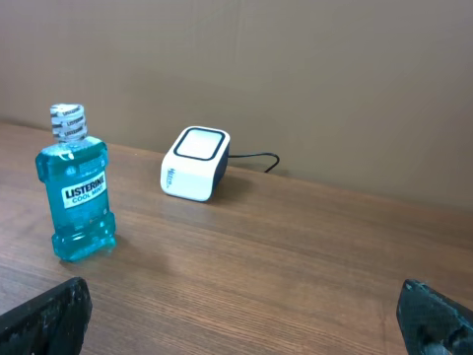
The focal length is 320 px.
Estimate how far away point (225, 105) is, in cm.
64.2
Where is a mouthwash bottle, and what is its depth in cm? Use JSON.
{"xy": [71, 162], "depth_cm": 32.4}
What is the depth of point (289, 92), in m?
0.60
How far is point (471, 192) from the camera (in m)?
0.58
